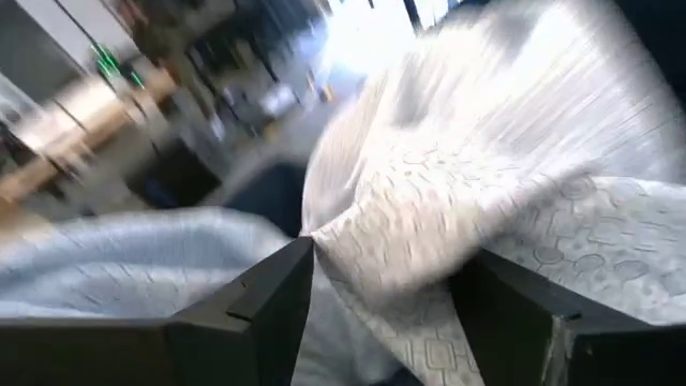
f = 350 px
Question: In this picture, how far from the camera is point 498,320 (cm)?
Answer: Approximately 7.5 cm.

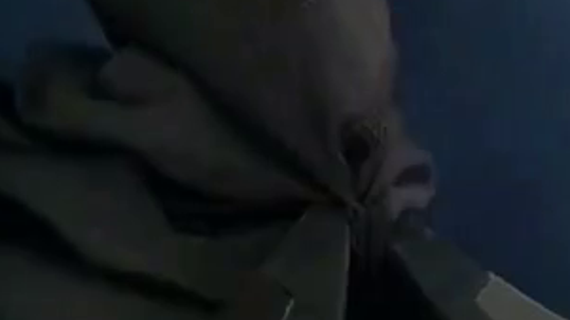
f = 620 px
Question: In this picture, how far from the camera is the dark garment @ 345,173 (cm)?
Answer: Approximately 10.3 cm.

